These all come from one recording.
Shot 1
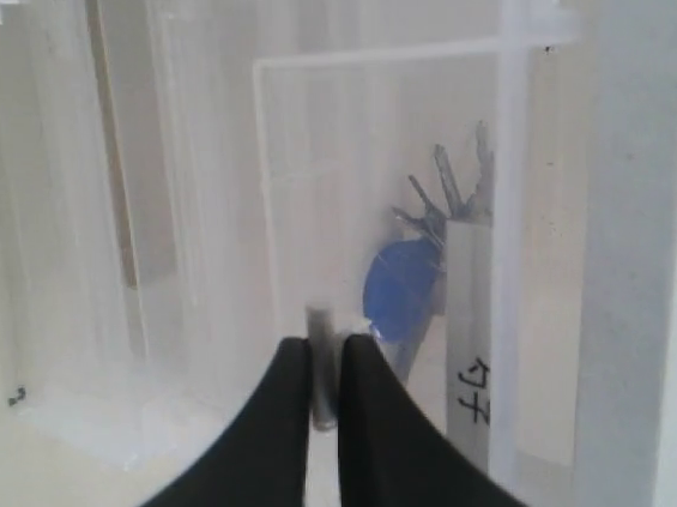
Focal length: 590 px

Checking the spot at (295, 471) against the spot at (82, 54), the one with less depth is the spot at (295, 471).
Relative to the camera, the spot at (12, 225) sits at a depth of 236 millimetres.
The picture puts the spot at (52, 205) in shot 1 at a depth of 249 millimetres.
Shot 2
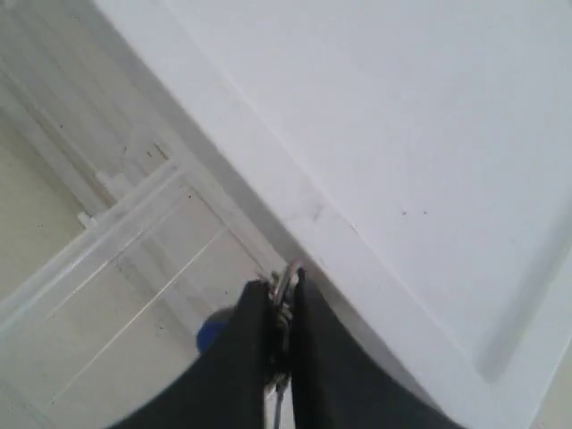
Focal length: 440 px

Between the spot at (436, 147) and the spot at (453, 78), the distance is 38 millimetres.
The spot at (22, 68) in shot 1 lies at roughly 229 millimetres from the camera.
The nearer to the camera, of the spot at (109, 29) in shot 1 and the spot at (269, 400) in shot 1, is the spot at (269, 400) in shot 1.
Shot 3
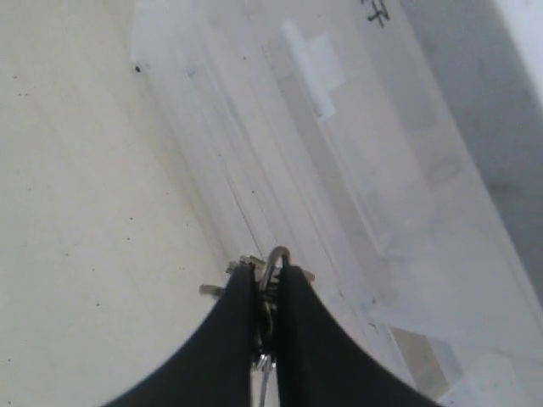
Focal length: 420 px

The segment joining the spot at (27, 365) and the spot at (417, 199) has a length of 231 millimetres.
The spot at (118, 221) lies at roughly 259 millimetres from the camera.
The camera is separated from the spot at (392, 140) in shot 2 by 179 millimetres.
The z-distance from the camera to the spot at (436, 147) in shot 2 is 188 millimetres.
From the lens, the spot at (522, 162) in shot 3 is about 73 millimetres away.
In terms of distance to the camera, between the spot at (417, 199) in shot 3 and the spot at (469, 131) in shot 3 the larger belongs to the spot at (417, 199) in shot 3.
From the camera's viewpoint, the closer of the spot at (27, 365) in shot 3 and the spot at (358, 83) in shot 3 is the spot at (358, 83) in shot 3.
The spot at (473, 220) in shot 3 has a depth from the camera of 94 millimetres.
